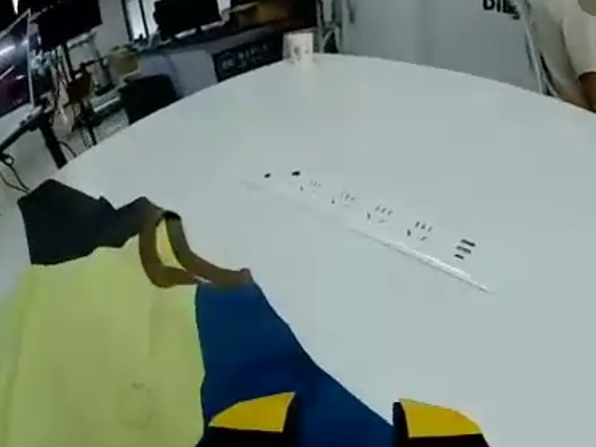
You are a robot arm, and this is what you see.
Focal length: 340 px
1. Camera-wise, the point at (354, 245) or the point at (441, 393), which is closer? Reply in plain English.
The point at (441, 393) is closest.
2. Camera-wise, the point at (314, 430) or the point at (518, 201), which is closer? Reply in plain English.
The point at (314, 430) is closest.
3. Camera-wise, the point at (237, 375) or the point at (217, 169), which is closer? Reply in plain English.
The point at (237, 375) is closest.
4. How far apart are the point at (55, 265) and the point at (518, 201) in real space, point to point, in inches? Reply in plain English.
15 inches
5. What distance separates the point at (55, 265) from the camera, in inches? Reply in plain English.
10 inches.
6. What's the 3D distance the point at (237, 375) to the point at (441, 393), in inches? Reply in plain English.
Roughly 4 inches in a straight line.
